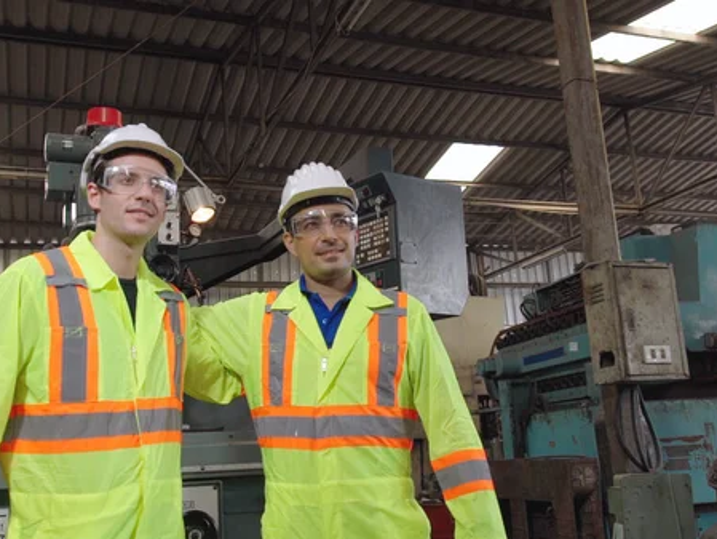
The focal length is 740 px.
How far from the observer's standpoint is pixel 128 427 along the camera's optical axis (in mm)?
1605

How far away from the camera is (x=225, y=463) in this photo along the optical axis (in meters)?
2.35

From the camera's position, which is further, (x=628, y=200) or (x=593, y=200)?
(x=628, y=200)

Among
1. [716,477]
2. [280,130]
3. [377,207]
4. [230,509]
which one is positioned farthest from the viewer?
[280,130]

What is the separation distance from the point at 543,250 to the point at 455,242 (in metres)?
9.47

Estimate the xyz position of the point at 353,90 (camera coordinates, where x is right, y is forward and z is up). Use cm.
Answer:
(-6, 825, 199)

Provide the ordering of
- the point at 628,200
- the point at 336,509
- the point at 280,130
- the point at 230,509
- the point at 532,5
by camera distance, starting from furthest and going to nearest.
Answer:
the point at 628,200 > the point at 280,130 > the point at 532,5 > the point at 230,509 > the point at 336,509

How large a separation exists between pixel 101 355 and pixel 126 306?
0.47 feet

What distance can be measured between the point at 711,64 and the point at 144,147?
8.42 metres

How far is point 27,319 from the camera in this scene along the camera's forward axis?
5.19ft

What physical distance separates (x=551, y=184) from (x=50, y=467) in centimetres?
1056

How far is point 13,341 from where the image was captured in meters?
1.53

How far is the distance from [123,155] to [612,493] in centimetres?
319

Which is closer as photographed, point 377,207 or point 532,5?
point 377,207

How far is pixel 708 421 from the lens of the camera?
4.90 meters

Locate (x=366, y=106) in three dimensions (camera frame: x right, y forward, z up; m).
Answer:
(0.09, 8.56, 1.88)

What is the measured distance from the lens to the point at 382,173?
3.08 metres

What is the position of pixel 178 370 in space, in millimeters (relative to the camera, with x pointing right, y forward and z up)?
(-444, 1804, -248)

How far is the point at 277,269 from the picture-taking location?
1279 cm

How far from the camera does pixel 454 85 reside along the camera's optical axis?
27.3 feet

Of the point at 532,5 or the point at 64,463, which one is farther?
the point at 532,5

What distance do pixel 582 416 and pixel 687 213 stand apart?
844cm

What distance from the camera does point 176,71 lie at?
755 centimetres
